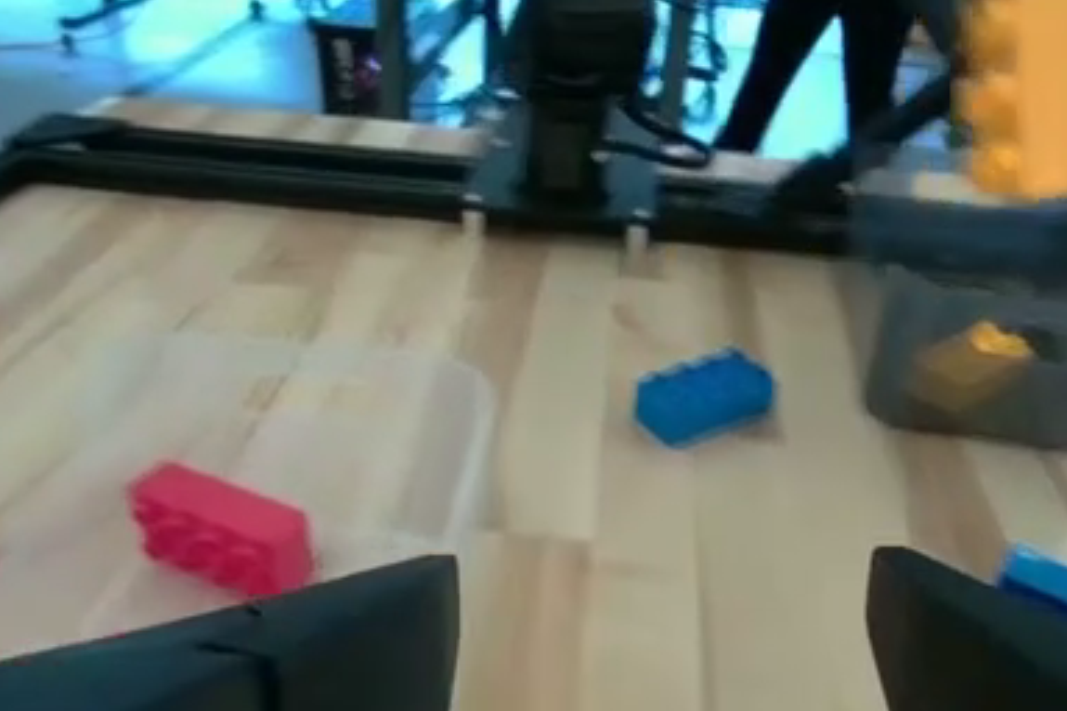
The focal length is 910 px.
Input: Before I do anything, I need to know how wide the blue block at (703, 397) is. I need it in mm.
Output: About 36 mm.
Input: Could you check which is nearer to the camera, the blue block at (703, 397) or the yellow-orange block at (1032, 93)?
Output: The yellow-orange block.
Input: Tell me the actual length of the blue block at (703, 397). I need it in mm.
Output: About 68 mm.
